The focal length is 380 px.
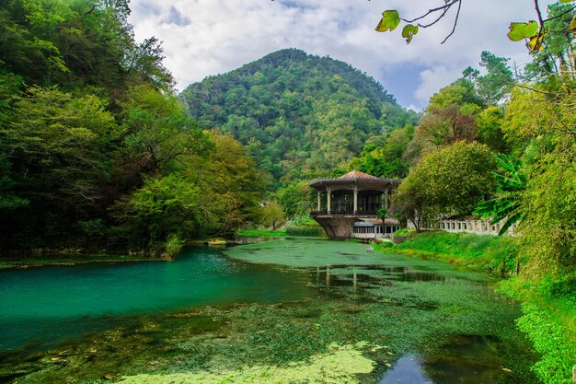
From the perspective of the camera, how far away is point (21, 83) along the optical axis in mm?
17938

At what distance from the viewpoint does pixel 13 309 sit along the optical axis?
8.84m

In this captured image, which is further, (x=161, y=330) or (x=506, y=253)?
(x=506, y=253)

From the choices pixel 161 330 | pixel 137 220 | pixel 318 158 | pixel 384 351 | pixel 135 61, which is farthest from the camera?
pixel 318 158

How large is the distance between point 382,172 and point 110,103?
3233cm

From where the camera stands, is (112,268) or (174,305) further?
(112,268)

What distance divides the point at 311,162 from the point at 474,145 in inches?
1879

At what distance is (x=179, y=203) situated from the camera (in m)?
20.8

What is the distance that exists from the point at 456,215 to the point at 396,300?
17.1 meters

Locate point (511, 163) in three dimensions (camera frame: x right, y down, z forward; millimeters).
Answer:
(7375, -943, 12398)

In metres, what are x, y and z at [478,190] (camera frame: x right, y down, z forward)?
(10.79, -0.10, 21.20)

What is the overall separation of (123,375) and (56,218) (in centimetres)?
1723

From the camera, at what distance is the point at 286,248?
27.3m

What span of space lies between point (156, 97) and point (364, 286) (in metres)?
19.2

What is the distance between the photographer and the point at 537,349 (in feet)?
19.8

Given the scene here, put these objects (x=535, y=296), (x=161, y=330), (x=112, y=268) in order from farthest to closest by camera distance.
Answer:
1. (x=112, y=268)
2. (x=535, y=296)
3. (x=161, y=330)

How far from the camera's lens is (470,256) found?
17.2 meters

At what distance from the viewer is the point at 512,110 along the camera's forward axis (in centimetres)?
1964

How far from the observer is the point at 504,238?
15.2 meters

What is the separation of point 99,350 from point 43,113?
1461 centimetres

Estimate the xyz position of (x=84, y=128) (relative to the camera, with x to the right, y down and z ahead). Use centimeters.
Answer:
(-926, -289, 1705)

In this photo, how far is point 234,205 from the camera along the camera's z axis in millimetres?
31969

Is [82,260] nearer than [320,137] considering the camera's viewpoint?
Yes
